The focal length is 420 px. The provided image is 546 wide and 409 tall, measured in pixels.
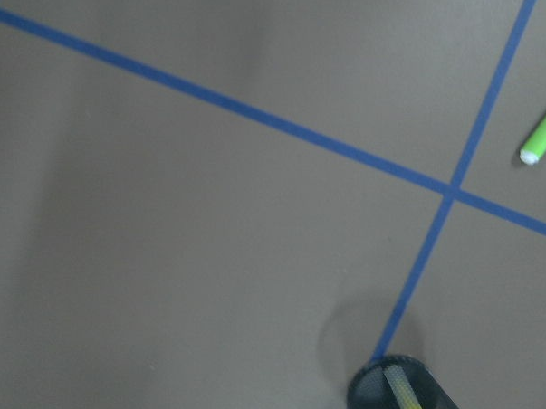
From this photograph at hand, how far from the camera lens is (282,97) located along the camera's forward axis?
342mm

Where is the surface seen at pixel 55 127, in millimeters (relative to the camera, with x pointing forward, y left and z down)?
(335, 173, -62)

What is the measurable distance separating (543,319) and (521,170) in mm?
138

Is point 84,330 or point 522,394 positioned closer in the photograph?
point 84,330

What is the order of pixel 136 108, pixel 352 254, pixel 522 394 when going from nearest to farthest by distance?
pixel 136 108
pixel 352 254
pixel 522 394

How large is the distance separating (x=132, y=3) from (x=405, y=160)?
0.831 feet

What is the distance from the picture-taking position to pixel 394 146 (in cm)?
35.1

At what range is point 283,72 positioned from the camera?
1.115 feet

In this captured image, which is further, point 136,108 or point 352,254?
point 352,254

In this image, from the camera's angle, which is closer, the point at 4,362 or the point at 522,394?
the point at 4,362

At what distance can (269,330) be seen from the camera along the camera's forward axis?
0.364 metres

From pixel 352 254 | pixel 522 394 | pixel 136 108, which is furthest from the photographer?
pixel 522 394

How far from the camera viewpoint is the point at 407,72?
345mm

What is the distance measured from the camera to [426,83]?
0.347m

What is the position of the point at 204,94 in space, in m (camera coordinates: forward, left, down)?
(0.339, 0.056, -0.089)

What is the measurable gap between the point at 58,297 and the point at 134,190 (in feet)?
0.363

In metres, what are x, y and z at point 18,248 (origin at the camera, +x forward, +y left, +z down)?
(0.344, 0.209, 0.036)

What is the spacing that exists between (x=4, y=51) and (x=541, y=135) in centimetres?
43.7

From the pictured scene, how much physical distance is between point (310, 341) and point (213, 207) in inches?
5.66

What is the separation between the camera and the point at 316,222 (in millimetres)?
355

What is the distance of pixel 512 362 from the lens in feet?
1.247

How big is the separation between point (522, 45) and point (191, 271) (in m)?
0.335

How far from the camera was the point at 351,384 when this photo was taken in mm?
372
